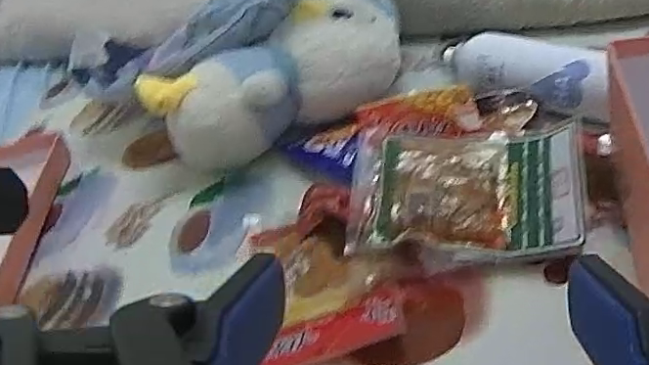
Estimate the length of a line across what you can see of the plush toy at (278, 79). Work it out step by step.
Real size ≈ 23.4 cm
Opposite edges: (167, 132), (397, 23)
Apparent size = √((397 − 167)² + (132 − 23)²) = 255 px
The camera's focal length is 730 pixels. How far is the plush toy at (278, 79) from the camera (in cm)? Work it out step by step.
Depth = focal length × real size / apparent size = 730 × 23.4 / 255 = 67.0 cm
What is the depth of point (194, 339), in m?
0.091
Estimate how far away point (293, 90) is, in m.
0.624
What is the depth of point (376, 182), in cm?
51.3
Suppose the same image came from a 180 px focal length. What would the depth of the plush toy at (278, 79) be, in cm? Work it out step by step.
Depth = focal length × real size / apparent size = 180 × 23.4 / 255 = 16.5 cm
